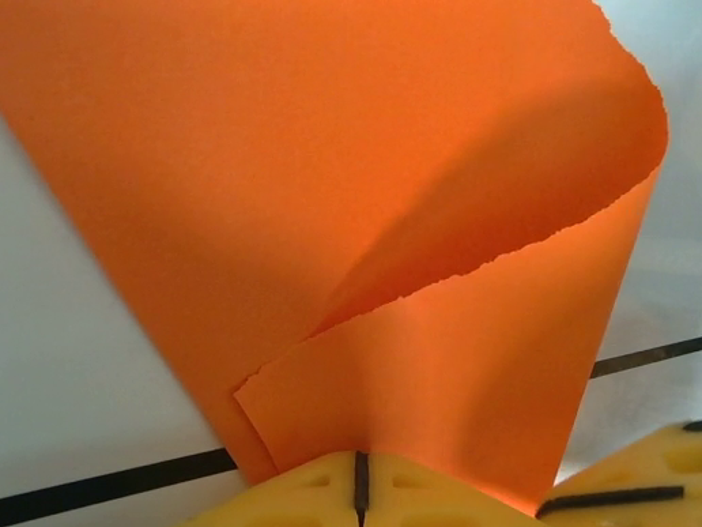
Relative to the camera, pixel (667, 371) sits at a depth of 0.14 m.
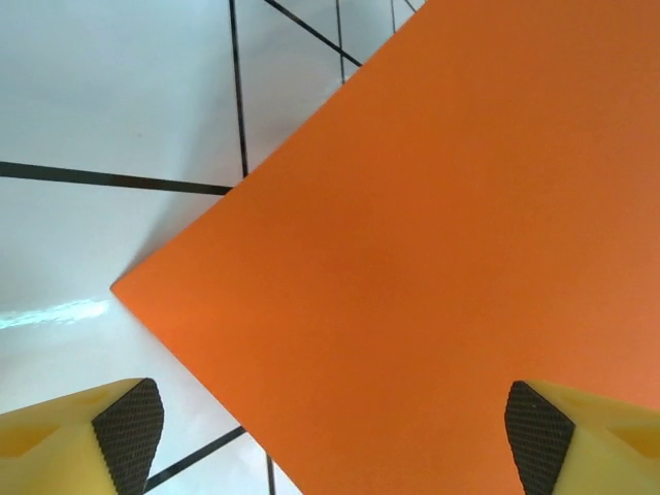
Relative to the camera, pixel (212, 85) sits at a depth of 0.17 m.
